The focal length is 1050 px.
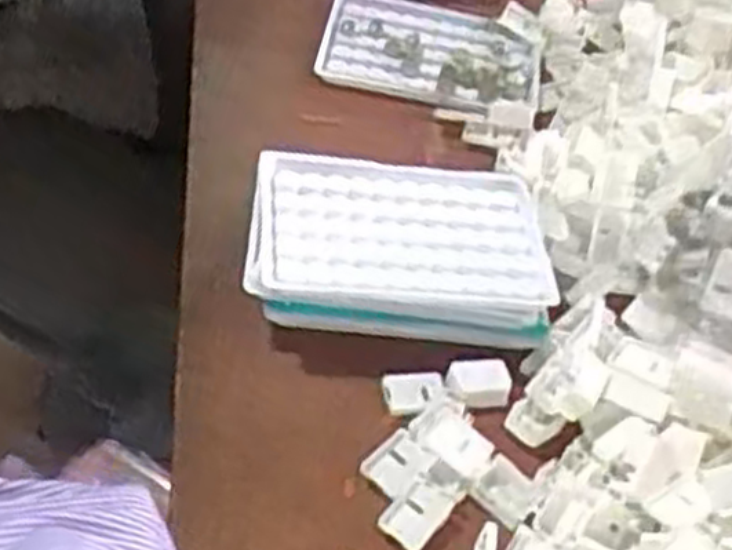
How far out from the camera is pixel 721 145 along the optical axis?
0.56 meters

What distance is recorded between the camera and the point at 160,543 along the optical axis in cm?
30.9

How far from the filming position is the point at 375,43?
2.144ft

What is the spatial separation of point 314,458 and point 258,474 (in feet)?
0.08

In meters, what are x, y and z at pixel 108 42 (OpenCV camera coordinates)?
(-0.210, -0.187, 0.877)

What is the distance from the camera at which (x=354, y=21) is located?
26.43 inches

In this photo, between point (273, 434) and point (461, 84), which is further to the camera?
point (461, 84)

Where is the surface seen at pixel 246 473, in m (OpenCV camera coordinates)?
(-0.048, 0.080, 0.419)

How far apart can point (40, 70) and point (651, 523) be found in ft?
2.02

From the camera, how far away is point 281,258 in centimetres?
46.0

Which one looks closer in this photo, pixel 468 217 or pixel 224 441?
pixel 224 441

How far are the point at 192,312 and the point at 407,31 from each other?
274 millimetres

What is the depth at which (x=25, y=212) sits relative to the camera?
0.81m

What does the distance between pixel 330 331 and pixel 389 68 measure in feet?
0.72

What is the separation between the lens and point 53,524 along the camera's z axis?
0.28m

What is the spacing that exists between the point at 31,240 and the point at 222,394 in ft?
1.36

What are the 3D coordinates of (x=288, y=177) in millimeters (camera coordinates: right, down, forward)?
(-36, -45, 497)

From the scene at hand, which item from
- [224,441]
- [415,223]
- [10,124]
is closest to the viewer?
[224,441]

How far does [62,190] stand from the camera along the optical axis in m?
0.81

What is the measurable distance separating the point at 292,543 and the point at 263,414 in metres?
0.06

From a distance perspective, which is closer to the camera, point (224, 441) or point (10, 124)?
point (224, 441)

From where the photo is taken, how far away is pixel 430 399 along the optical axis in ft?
1.49

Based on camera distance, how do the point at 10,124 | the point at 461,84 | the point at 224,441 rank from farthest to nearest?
the point at 10,124 → the point at 461,84 → the point at 224,441
